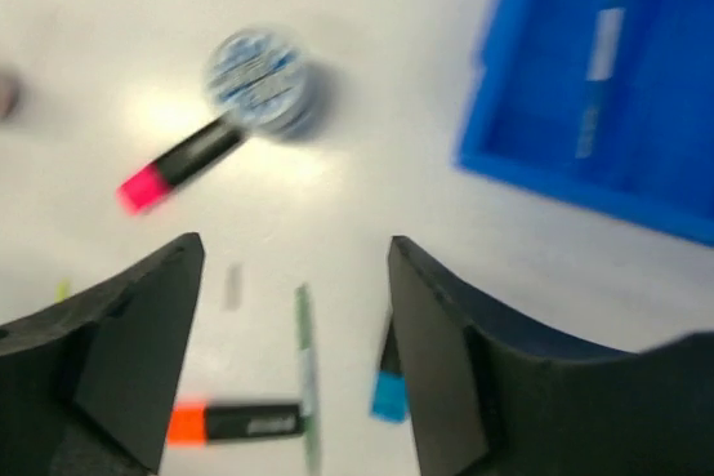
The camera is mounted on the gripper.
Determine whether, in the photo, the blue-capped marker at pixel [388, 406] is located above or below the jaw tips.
below

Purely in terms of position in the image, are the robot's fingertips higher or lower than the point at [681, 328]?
higher

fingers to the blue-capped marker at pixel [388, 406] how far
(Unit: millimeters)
251

